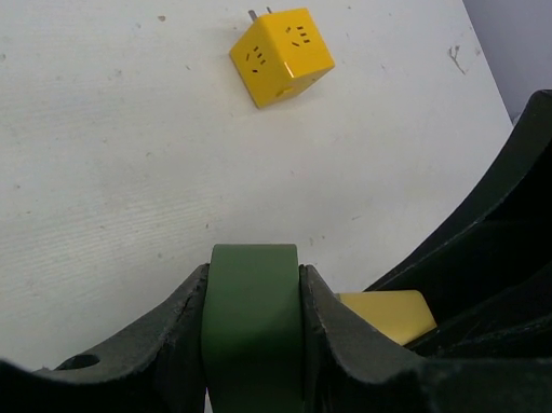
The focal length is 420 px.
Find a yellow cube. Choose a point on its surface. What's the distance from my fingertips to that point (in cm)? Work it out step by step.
Where the fingertips would meet: at (257, 271), depth ≈ 14.8 cm
Yellow cube: at (280, 57), depth ≈ 34.0 cm
Ahead = object depth − fingertip depth = 34.0 − 14.8 = 19.2 cm
Right of the fingertips ≈ 0.7 cm
Down from the fingertips ≈ -14.1 cm
Straight-line distance = √(ahead² + right² + down²) = √(19.2² + 0.7² + (-14.1)²) = 23.8 cm
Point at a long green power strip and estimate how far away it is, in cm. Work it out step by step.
Position in the image: (251, 314)
Edge pixels: (202, 352), (303, 350)
Apparent span = √((303 − 202)² + (352 − 350)²) = 101 px
Real span ≈ 2.7 cm
Depth = focal length × real span / apparent span = 420 × 2.7 / 101 = 11.2 cm
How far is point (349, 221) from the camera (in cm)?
41.3
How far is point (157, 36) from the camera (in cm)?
34.8
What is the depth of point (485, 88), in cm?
63.9
